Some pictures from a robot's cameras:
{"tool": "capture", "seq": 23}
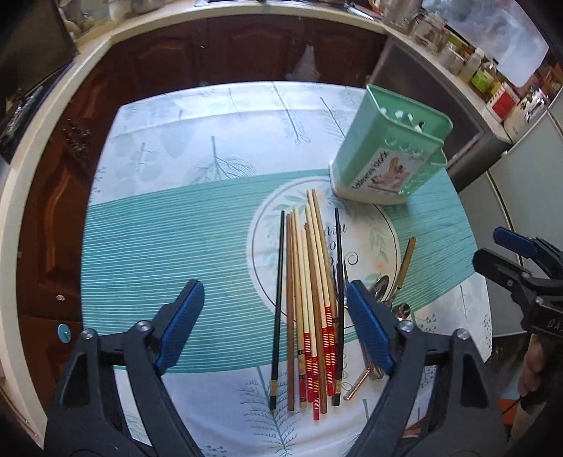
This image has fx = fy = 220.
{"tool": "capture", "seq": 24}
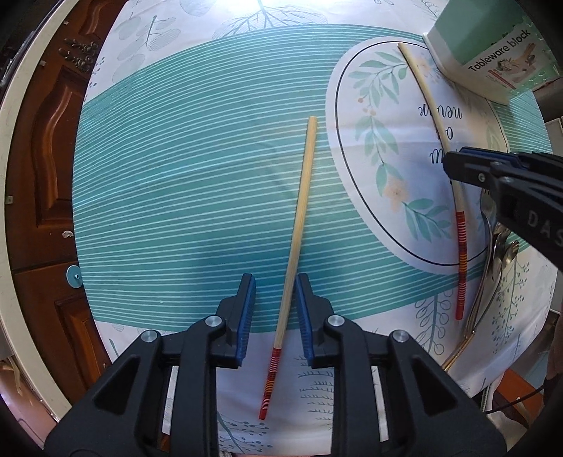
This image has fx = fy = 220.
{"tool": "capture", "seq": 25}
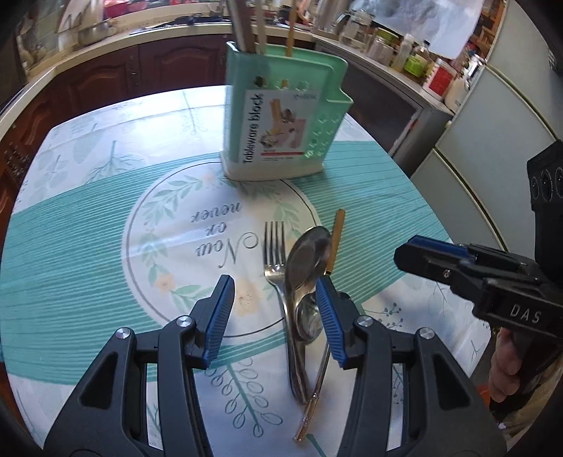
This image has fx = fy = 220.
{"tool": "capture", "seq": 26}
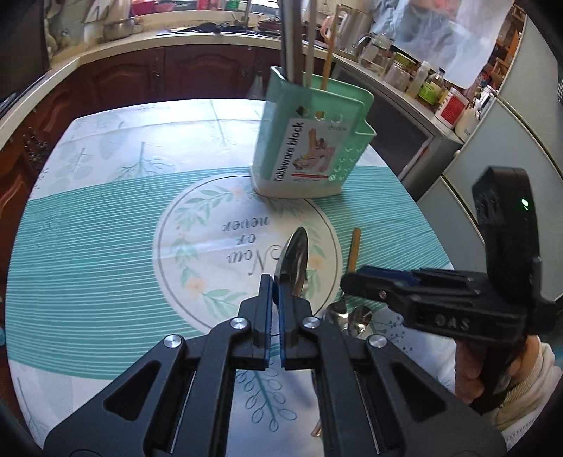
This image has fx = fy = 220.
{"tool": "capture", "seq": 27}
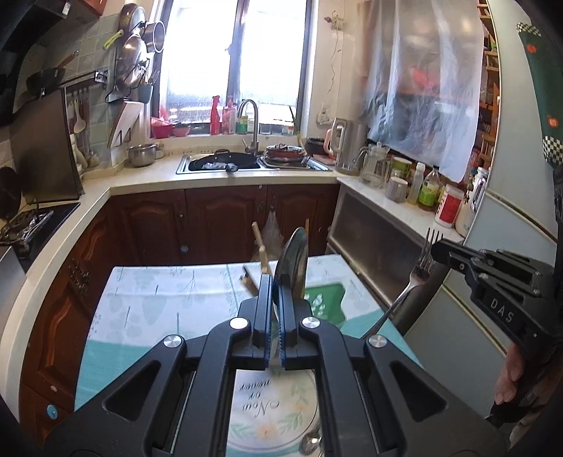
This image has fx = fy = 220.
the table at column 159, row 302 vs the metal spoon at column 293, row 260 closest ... The metal spoon
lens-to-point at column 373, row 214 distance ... 1083 millimeters
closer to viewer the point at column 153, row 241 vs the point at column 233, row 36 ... The point at column 153, row 241
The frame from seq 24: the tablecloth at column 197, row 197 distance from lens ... 119 millimeters
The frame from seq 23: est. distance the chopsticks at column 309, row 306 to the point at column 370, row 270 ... 109 millimeters
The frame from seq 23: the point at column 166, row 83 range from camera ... 656 millimeters
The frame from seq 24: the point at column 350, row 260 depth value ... 116 millimeters
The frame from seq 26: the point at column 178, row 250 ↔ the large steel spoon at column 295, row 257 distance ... 113 millimeters
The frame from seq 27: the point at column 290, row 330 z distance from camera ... 78 millimeters
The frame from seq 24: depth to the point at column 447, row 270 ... 111 millimeters
